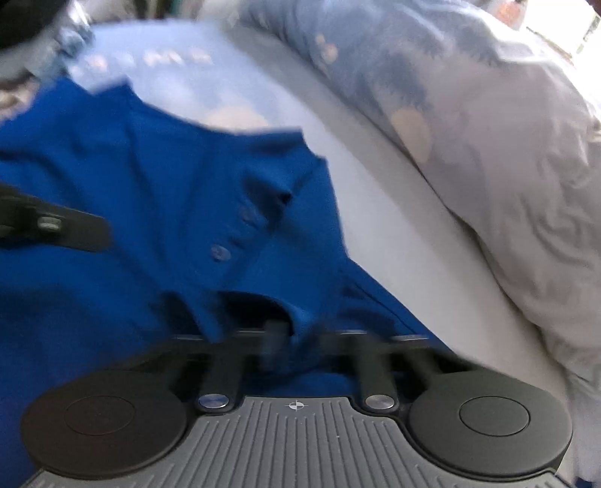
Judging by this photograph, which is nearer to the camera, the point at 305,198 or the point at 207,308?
the point at 207,308

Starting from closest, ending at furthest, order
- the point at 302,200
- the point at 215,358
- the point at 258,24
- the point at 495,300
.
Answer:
the point at 215,358, the point at 302,200, the point at 495,300, the point at 258,24

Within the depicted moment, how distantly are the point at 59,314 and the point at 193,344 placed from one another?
0.12m

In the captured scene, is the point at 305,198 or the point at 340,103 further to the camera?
the point at 340,103

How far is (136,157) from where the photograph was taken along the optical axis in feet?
0.68

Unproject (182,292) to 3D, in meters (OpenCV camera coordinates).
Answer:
(-0.066, 0.023, 0.155)

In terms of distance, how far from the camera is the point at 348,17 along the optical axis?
339 millimetres

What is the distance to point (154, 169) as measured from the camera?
210mm

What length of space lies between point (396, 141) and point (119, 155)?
347 mm

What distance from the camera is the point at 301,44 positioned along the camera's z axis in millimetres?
449

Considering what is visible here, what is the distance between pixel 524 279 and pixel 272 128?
0.36 m

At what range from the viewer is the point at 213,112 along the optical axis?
28.4 centimetres

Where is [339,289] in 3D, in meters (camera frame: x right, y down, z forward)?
(0.032, 0.027, 0.210)

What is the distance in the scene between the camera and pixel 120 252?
0.506 ft

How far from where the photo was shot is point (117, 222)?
0.576ft

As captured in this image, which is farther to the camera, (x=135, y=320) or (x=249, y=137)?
(x=249, y=137)

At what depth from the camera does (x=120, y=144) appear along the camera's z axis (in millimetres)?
210

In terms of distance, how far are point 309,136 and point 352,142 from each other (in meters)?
0.06

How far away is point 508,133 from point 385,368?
33.9cm

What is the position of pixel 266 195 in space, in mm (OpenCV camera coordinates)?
(-24, -47, 234)

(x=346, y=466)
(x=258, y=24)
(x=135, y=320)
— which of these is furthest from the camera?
(x=258, y=24)

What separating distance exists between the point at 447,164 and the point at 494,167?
0.06 meters

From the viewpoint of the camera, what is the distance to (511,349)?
253 millimetres
